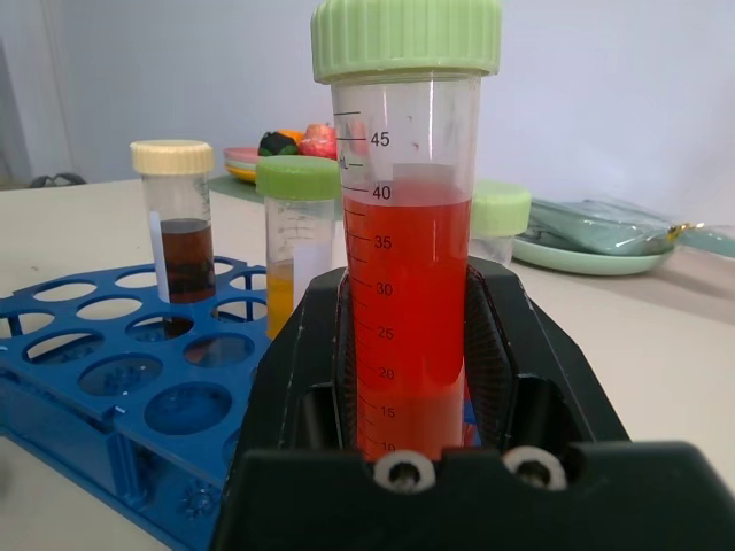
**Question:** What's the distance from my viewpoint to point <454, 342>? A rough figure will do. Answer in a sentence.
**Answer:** Seen from the camera, point <454, 342> lies at a depth of 9 centimeters.

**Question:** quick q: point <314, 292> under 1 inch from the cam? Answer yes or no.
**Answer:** No.

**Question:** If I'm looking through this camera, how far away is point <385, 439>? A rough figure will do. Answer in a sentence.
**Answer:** From the viewpoint of this photo, point <385, 439> is 10 centimeters away.

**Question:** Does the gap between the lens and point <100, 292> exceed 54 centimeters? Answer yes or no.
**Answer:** No.

